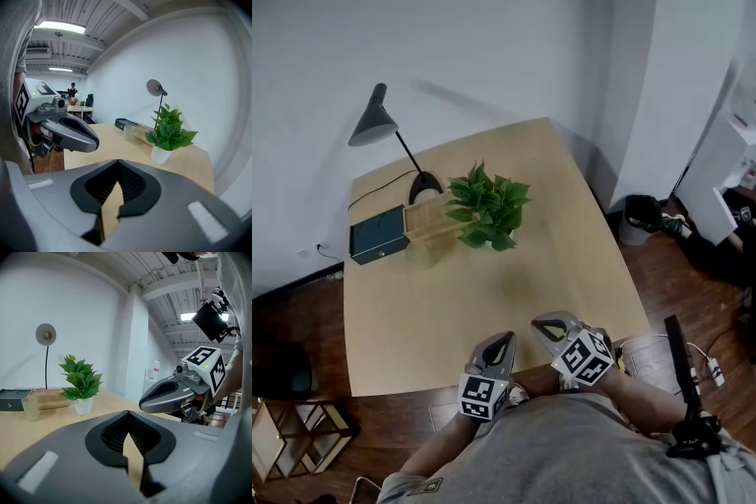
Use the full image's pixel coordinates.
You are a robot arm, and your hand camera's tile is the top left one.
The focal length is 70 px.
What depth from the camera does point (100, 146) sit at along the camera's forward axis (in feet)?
1.302

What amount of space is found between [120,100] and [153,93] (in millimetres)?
985

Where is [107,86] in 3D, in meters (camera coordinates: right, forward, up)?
(-0.484, 1.823, 1.059)

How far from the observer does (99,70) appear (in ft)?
7.195

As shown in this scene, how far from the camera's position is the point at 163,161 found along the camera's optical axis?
33.1 cm

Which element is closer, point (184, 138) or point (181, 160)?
point (184, 138)

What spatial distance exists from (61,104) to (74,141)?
0.303 ft

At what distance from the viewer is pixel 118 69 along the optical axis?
1.419 m

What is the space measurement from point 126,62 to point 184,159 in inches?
67.45

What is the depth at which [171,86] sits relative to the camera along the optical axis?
2.445 feet

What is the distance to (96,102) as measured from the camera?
2503mm

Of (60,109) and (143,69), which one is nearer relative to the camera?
(60,109)

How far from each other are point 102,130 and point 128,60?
1462 millimetres

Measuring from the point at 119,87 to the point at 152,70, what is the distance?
776 millimetres

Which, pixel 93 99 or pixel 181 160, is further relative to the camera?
pixel 93 99

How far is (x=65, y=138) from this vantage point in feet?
0.303

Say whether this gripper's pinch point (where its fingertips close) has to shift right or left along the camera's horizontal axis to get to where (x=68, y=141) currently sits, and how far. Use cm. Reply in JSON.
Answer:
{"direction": "left", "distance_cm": 7.1}

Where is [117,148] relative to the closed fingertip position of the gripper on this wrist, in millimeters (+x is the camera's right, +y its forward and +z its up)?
(-33, 305, -80)

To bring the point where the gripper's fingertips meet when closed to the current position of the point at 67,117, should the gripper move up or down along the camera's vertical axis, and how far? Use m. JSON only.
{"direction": "up", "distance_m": 0.068}

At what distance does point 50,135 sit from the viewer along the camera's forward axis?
0.085 m

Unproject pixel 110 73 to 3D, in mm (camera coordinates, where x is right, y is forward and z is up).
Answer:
(-365, 1656, 1359)

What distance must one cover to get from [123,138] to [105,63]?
2433 mm

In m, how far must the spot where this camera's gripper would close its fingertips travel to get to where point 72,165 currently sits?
0.248

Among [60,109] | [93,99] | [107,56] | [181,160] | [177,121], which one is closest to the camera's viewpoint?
[60,109]

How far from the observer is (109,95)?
1.795 meters

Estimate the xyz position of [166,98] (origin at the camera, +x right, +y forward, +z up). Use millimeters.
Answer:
(486, 819, 323)

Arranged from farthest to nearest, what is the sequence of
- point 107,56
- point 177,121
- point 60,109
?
point 107,56 > point 177,121 > point 60,109
